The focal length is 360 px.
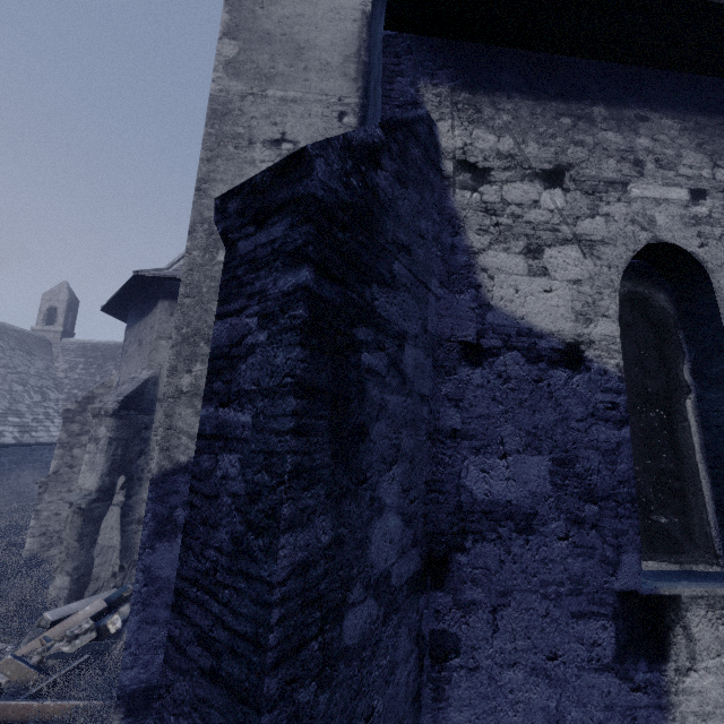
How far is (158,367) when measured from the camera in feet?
28.7

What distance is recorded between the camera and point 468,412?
2.56 metres

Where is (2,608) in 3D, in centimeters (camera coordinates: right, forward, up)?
(-640, 645, -439)

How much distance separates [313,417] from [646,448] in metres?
2.99

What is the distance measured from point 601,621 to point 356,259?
9.15ft

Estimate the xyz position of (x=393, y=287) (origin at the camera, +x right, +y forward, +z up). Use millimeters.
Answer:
(184, 2139, 438)

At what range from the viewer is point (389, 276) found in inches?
83.2

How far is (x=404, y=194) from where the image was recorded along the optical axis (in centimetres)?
232

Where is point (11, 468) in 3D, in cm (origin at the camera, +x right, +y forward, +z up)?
(-1366, 1412, -417)

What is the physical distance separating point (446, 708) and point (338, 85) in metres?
7.68

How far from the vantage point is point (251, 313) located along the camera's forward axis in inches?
66.0

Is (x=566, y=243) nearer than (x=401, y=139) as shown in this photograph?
No

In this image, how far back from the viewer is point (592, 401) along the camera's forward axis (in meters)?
2.67

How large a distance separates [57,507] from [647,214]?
13.5 meters

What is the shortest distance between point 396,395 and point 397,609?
116 cm

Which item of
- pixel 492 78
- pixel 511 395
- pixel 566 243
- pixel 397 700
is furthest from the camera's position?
pixel 492 78

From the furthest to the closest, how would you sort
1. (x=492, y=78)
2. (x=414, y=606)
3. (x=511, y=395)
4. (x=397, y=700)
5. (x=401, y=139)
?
(x=492, y=78) > (x=511, y=395) > (x=401, y=139) > (x=414, y=606) > (x=397, y=700)

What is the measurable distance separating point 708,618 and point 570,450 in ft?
4.59

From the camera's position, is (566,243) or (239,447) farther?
(566,243)

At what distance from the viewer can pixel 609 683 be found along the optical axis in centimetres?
231

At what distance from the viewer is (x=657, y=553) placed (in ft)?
9.30

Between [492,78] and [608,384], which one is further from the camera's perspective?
[492,78]

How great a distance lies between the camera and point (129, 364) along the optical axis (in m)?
10.2
